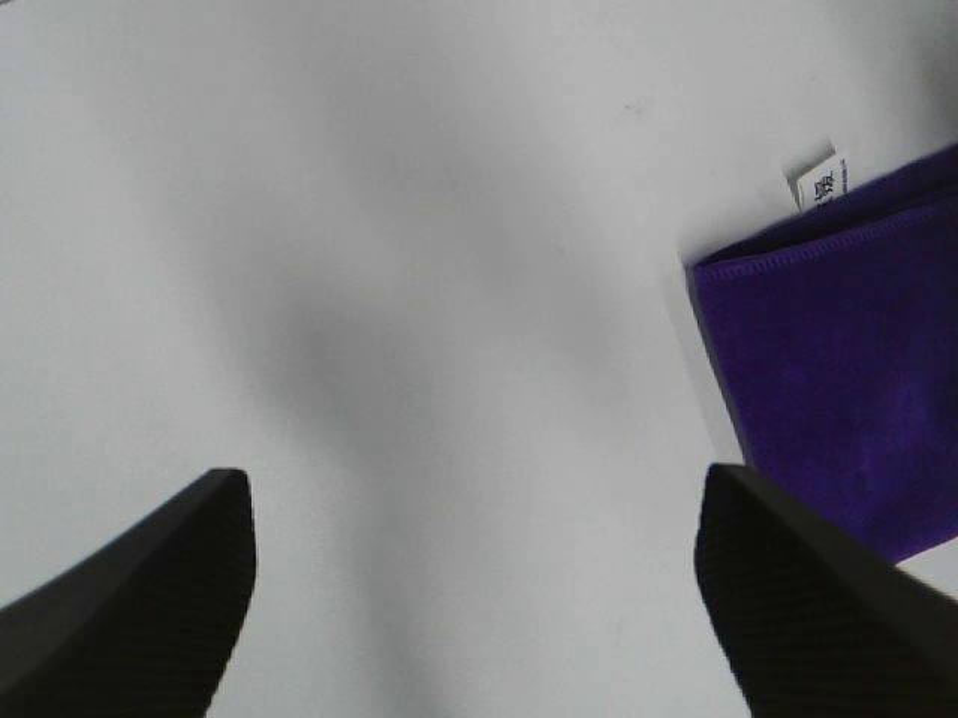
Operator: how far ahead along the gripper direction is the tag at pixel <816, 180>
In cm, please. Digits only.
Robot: 20.5
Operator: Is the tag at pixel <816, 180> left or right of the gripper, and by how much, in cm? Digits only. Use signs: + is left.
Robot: -14.3
